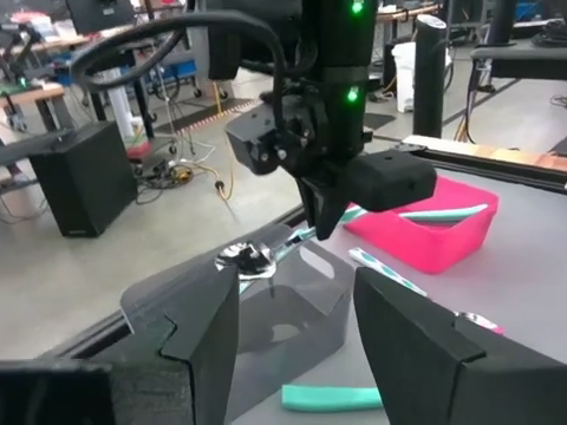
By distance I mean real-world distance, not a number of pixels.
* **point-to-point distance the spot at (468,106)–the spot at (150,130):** 299.1 cm
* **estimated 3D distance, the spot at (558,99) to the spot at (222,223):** 344.8 cm
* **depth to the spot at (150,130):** 347.9 cm
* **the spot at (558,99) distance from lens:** 371.7 cm
